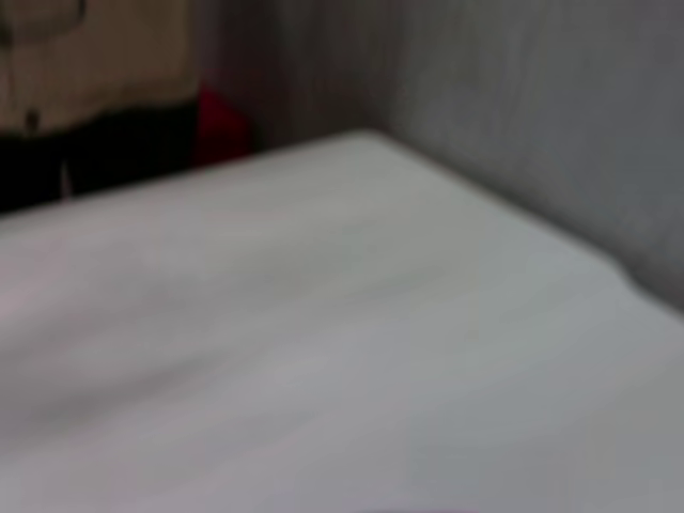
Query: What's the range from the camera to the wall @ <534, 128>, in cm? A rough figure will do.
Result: 69
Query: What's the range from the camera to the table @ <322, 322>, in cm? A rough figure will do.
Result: 55
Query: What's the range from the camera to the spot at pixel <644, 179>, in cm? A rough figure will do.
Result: 60
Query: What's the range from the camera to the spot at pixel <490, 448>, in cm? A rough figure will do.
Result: 44
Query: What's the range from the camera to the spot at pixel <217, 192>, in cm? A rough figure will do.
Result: 75
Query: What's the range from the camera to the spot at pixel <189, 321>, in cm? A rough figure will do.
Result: 54
